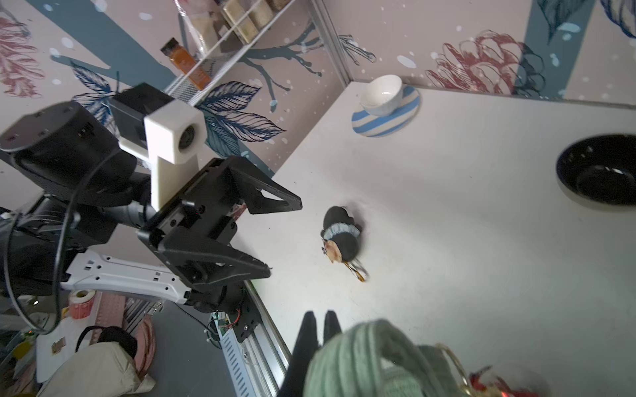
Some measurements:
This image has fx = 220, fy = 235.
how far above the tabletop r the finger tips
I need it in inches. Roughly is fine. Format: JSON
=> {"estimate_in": 14}
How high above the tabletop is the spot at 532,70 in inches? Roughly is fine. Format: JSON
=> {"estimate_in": 1}
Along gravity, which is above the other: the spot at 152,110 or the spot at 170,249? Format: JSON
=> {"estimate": "spot at 152,110"}
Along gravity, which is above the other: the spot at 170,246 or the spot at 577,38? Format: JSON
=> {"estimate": "spot at 170,246"}
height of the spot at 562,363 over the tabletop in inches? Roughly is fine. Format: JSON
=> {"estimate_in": 0}
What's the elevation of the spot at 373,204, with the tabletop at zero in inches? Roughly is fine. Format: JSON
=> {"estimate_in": 0}
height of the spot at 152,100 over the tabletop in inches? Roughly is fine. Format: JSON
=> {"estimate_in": 17}
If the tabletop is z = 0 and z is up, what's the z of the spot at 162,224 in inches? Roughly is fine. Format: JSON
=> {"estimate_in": 15}
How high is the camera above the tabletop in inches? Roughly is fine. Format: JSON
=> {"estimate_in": 18}
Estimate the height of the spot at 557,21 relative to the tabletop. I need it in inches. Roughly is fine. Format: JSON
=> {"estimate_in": 4}
